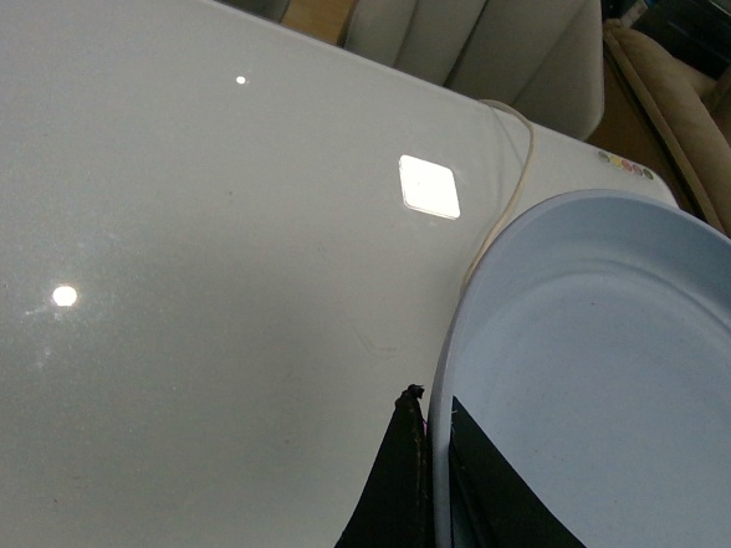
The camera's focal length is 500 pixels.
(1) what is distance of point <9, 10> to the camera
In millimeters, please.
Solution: 426
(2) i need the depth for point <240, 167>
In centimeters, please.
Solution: 45.0
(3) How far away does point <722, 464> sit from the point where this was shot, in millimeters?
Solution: 145
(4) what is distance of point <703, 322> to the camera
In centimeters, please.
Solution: 16.9
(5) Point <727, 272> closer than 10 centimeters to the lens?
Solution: No.
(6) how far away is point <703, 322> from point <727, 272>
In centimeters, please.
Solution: 1.9
